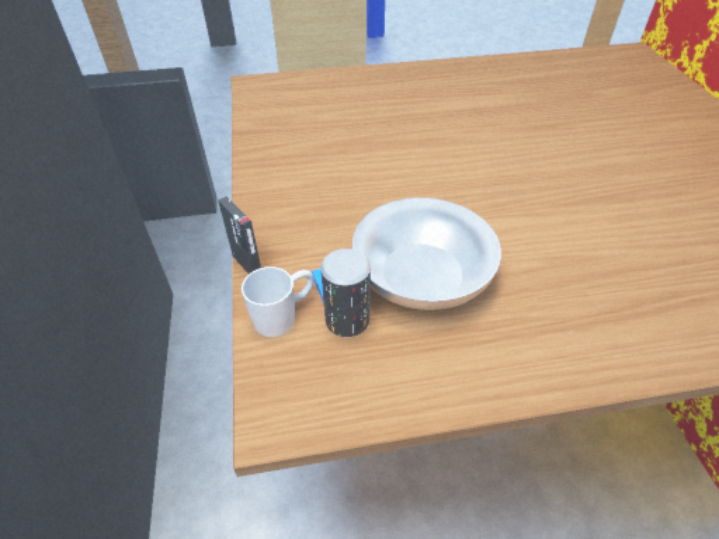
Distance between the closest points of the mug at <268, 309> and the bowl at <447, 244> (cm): 6.5
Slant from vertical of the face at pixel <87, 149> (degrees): 0
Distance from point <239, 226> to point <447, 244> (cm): 34.2
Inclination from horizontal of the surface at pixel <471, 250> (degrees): 38
